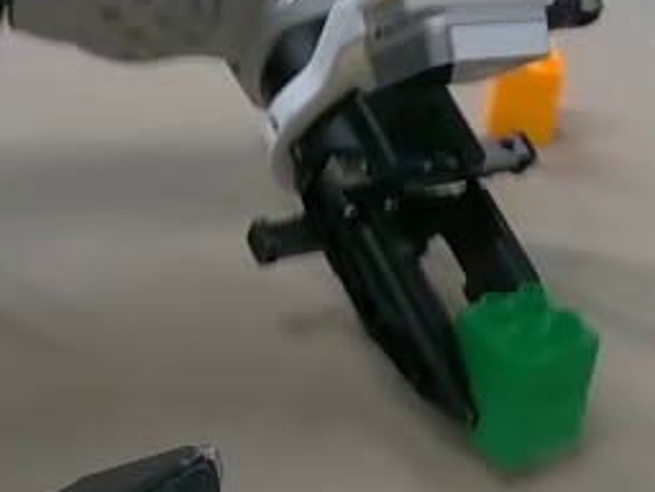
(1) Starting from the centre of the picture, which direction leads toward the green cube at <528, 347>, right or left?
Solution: Right.
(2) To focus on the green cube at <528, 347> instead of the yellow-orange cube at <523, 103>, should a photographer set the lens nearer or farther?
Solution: Nearer.
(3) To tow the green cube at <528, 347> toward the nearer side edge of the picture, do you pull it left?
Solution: No.
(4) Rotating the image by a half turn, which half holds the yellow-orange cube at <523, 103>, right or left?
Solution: Left.
